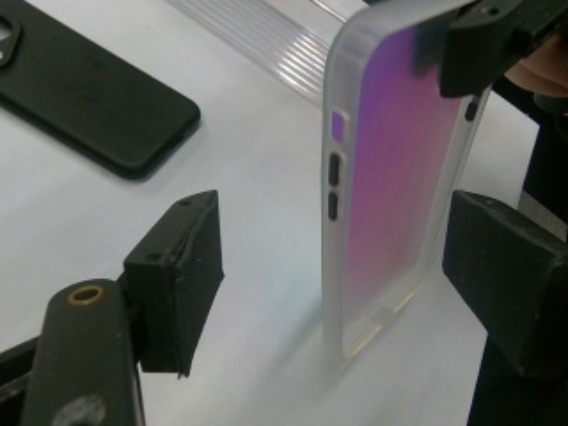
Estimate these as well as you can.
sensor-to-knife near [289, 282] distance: Not visible.
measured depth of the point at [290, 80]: 0.33 meters.
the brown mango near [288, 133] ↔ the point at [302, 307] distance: No brown mango in this image.
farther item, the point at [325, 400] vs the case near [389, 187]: The point at [325, 400].
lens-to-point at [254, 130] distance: 0.28 meters.
